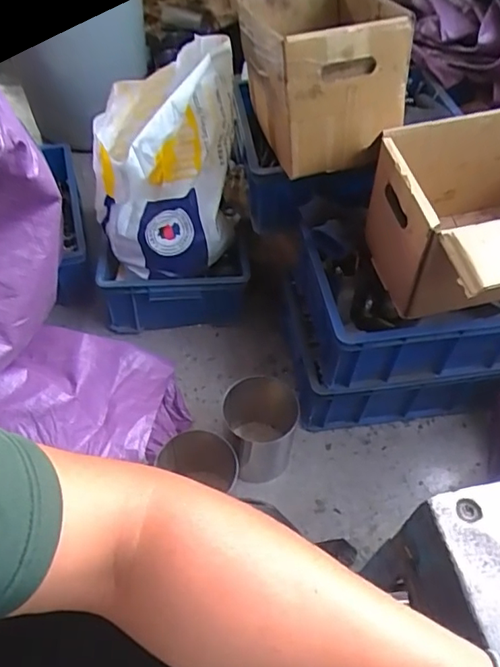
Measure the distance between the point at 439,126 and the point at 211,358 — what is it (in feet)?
1.948

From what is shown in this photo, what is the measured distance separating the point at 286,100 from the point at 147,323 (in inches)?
20.37

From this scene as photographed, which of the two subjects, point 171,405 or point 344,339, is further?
point 171,405

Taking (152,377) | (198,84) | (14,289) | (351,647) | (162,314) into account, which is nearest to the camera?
(351,647)

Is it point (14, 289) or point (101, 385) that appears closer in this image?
point (14, 289)

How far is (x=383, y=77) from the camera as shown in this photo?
0.735 metres

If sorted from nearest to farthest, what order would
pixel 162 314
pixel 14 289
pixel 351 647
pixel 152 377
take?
pixel 351 647
pixel 14 289
pixel 152 377
pixel 162 314

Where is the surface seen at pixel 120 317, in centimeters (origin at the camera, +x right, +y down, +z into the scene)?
(-26.7, -3.3, 109.3)

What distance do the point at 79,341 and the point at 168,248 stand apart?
236 millimetres

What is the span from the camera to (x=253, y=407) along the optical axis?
957mm

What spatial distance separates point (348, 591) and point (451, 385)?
65.3cm

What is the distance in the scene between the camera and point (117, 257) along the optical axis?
1012mm

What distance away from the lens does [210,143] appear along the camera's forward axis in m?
0.878

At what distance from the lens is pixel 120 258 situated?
1013 millimetres

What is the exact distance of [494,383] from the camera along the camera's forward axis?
3.027 ft

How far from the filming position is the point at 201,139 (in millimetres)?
893

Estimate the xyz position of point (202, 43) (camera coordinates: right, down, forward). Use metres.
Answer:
(-0.077, -0.469, 0.853)

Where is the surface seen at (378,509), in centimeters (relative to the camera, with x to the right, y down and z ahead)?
(21.7, 29.8, 89.1)

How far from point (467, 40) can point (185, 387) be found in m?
0.799

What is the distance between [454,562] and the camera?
0.434m

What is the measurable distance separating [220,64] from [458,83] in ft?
1.421

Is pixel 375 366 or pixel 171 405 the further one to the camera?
pixel 171 405

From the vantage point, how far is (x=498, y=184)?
805 mm
